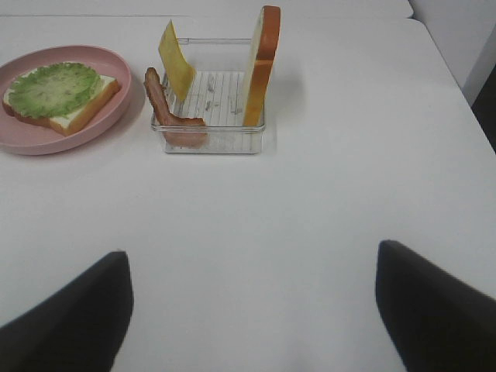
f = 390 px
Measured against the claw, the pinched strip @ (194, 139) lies left.
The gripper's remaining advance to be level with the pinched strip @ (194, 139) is 13.6 in.
